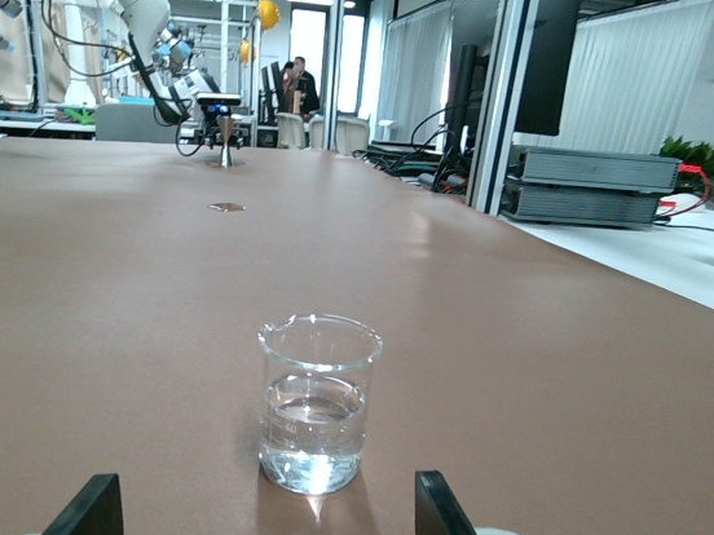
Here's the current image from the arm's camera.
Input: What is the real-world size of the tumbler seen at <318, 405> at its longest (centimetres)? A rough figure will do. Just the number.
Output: 8
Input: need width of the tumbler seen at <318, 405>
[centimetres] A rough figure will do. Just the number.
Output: 4
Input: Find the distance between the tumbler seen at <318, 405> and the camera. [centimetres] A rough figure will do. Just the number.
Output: 19
